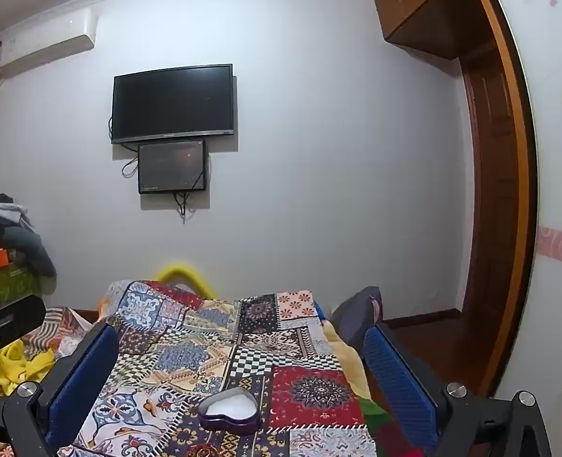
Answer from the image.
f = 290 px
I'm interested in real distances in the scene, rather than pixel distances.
The spot at pixel (257, 16) lies at a distance from the spot at pixel (247, 329) of about 184.5 centimetres.
The camera depth at the spot at pixel (455, 364) is 146.1 centimetres.
In camera coordinates, the spot at pixel (6, 358) has a depth of 47.6 centimetres.
In the comparison between the spot at pixel (257, 16) and the spot at pixel (153, 385), the closer to the camera is the spot at pixel (153, 385).
Relative to the camera, the spot at pixel (360, 417) sits at a depth of 40.0 centimetres.
Looking at the spot at pixel (247, 329) and the spot at pixel (294, 32), the one further back is the spot at pixel (294, 32).
